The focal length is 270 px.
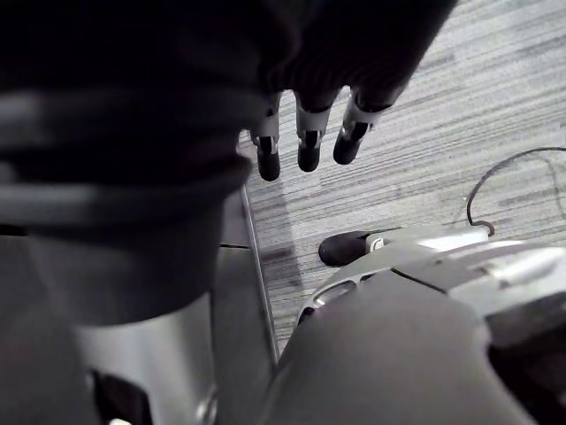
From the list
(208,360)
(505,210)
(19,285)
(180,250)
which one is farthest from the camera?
(505,210)

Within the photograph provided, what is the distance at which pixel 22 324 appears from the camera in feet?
0.33

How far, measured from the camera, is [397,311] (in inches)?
3.61

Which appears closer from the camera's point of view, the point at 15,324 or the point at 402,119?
the point at 15,324

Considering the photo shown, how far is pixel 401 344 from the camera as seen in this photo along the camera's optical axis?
7.5 centimetres

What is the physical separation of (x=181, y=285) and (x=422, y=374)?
0.06 metres

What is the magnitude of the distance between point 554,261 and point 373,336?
0.07 meters

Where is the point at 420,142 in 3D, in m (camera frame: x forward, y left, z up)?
(0.573, -0.312, 0.171)

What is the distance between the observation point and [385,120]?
59.0 cm

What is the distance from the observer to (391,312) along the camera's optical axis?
9.2 centimetres

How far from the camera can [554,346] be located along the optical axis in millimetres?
66

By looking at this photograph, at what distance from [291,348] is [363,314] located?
29 millimetres

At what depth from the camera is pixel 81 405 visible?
114 millimetres

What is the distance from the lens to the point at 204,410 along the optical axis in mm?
86

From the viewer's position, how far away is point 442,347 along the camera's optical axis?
2.71 inches

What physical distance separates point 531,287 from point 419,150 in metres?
0.57

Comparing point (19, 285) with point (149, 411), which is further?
point (19, 285)

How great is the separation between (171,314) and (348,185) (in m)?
0.58

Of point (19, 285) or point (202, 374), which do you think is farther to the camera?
point (19, 285)

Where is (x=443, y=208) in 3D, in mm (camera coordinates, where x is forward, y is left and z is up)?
(555, -350, 28)

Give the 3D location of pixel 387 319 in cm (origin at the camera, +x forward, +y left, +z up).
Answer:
(8.9, -3.7, -3.2)

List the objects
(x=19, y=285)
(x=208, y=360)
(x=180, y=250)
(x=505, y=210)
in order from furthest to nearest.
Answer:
1. (x=505, y=210)
2. (x=19, y=285)
3. (x=208, y=360)
4. (x=180, y=250)

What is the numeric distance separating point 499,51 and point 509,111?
13.0cm
